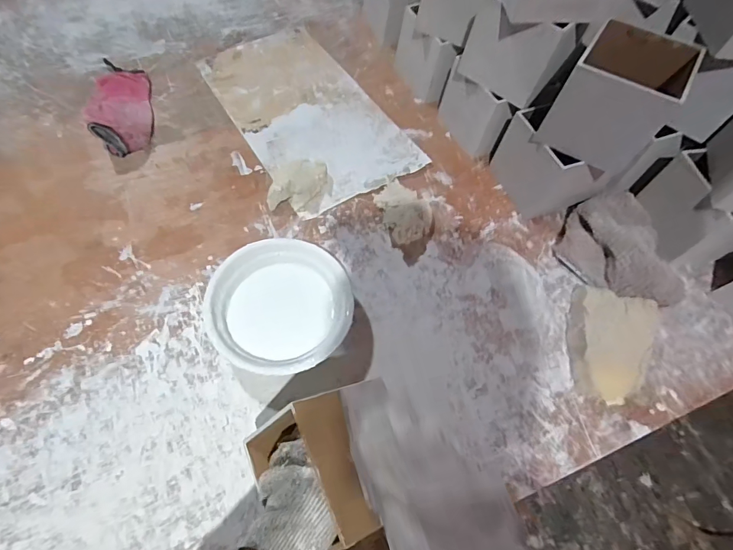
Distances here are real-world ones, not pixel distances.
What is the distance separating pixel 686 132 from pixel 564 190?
16.6 cm

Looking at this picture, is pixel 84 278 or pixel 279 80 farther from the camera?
pixel 279 80

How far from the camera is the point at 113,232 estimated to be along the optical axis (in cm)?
56.7

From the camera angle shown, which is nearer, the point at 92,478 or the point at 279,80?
the point at 92,478

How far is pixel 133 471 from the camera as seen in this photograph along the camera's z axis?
1.399ft

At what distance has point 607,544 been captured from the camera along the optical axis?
1079 millimetres

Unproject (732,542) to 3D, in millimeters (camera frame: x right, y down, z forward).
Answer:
(877, 646, 1100)

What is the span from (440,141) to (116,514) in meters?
0.68

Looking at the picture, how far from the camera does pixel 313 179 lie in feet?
1.98

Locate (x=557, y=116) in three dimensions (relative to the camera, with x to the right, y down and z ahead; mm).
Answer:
(229, -193, 529)

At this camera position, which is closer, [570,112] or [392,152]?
[570,112]

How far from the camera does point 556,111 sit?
52.6 cm

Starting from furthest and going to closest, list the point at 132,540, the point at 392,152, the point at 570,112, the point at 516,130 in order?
the point at 392,152 > the point at 516,130 > the point at 570,112 > the point at 132,540

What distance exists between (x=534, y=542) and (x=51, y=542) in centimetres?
106.4

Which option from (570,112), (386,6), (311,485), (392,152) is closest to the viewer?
(311,485)

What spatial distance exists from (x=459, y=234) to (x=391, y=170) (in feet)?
0.48

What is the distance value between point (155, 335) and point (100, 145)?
1.174ft

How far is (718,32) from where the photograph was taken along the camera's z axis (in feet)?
1.65

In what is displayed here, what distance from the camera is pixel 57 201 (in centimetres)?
58.2

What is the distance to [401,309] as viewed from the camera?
55.2cm

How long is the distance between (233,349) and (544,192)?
48.3cm

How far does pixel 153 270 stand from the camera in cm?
54.1

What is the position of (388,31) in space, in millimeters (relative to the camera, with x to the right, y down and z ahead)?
(38, -463, 792)
